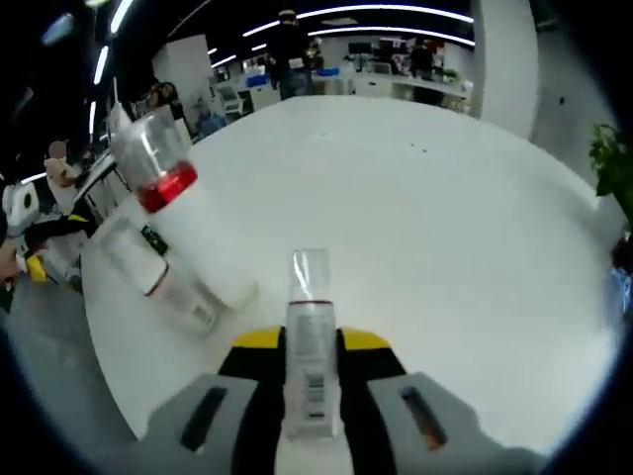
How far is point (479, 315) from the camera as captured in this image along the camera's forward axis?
13.2 cm

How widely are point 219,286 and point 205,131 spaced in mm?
3761

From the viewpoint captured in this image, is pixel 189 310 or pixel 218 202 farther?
pixel 218 202

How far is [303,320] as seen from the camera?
103mm

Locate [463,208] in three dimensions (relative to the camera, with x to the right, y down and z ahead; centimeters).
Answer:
(19.8, -3.7, 22.4)

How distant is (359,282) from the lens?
0.178 m

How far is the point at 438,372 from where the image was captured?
11.1 cm

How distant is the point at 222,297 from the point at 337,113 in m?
0.621

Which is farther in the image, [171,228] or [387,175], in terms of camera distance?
[387,175]

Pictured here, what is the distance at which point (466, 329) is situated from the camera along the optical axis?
0.419ft

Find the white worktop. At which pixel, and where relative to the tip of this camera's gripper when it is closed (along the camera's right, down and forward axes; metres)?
(415, 218), offset (0.107, -0.077, 0.094)

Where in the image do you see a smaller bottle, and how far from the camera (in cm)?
(163, 282), 10.6 cm

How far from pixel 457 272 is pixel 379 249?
0.279 ft

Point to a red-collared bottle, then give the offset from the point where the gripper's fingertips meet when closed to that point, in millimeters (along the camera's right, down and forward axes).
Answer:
(188, 233), offset (-86, -57, -20)

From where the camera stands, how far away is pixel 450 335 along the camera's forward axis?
0.421ft

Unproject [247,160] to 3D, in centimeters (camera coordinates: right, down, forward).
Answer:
(-13.7, -15.5, 39.0)

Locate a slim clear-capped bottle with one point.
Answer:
[312,336]

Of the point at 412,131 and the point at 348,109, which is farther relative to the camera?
the point at 348,109

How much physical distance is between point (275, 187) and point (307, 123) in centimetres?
33.1

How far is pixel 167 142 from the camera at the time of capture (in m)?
0.082

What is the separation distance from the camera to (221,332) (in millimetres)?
157
